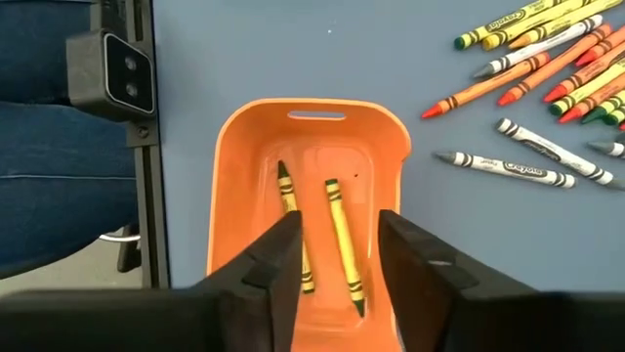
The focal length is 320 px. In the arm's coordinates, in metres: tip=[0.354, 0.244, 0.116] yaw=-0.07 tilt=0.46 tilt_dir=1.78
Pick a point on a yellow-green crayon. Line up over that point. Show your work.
Yellow-green crayon: pixel (346, 248)
Where the gripper would land: (350, 214)
Error right in the picture ≈ -0.002 m
Error up in the picture ≈ -0.022 m
Picture right, in the arm's axes = (cos(yaw), sin(yaw)) = (cos(-0.07), sin(-0.07)) = (0.998, -0.070)
Picture up, in the arm's axes = (-sin(yaw), cos(yaw)) = (0.070, 0.998)
Move = error right * picture right + error up * picture up = -0.002 * (0.998, -0.070) + (-0.022) * (0.070, 0.998) = (-0.004, -0.022) m
Goal = tip + move = (0.354, 0.244) + (-0.004, -0.022) = (0.350, 0.222) m
Distance to move = sqrt((-0.004)^2 + (-0.022)^2) = 0.022 m
Lined up already (within 0.02 m)? 0.022 >= 0.02, so no
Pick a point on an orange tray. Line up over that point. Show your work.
Orange tray: pixel (350, 148)
Where the gripper would land: (350, 214)
Error right in the picture ≈ 0.000 m
Error up in the picture ≈ 0.046 m
Picture right, in the arm's axes = (cos(yaw), sin(yaw)) = (cos(-0.07), sin(-0.07)) = (0.998, -0.070)
Picture up, in the arm's axes = (-sin(yaw), cos(yaw)) = (0.070, 0.998)
Move = error right * picture right + error up * picture up = 0.000 * (0.998, -0.070) + 0.046 * (0.070, 0.998) = (0.003, 0.046) m
Goal = tip + move = (0.354, 0.244) + (0.003, 0.046) = (0.357, 0.290) m
Distance to move = sqrt(0.003^2 + 0.046^2) = 0.046 m
Lined up already (within 0.02 m)? 0.046 >= 0.02, so no
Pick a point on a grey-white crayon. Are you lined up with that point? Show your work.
Grey-white crayon: pixel (550, 177)
Where the gripper would land: (350, 214)
Error right in the picture ≈ 0.133 m
Error up in the picture ≈ 0.025 m
Picture right, in the arm's axes = (cos(yaw), sin(yaw)) = (cos(-0.07), sin(-0.07)) = (0.998, -0.070)
Picture up, in the arm's axes = (-sin(yaw), cos(yaw)) = (0.070, 0.998)
Move = error right * picture right + error up * picture up = 0.133 * (0.998, -0.070) + 0.025 * (0.070, 0.998) = (0.134, 0.016) m
Goal = tip + move = (0.354, 0.244) + (0.134, 0.016) = (0.488, 0.260) m
Distance to move = sqrt(0.134^2 + 0.016^2) = 0.135 m
Lined up (within 0.02 m)? 0.135 >= 0.02, so no
